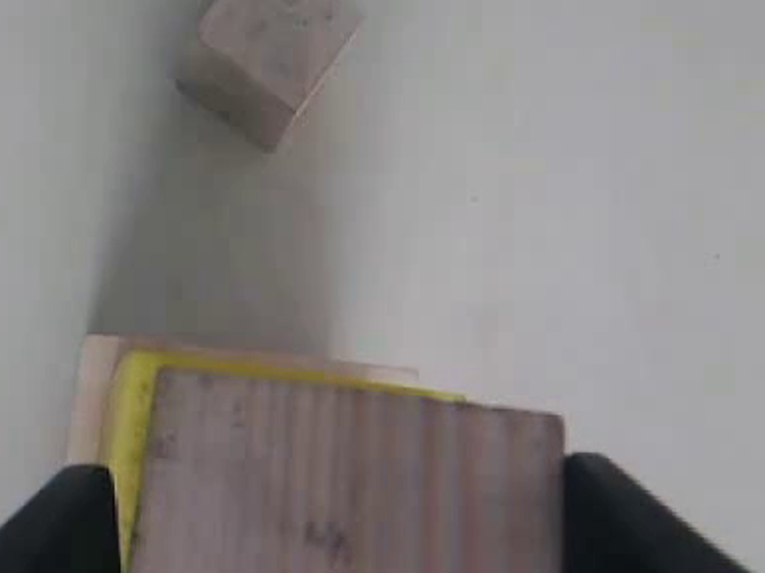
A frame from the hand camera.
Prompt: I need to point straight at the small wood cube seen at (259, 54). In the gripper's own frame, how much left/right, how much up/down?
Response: 1.8 centimetres to the left / 3.1 centimetres up

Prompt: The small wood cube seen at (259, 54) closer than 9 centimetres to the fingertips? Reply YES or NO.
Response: NO

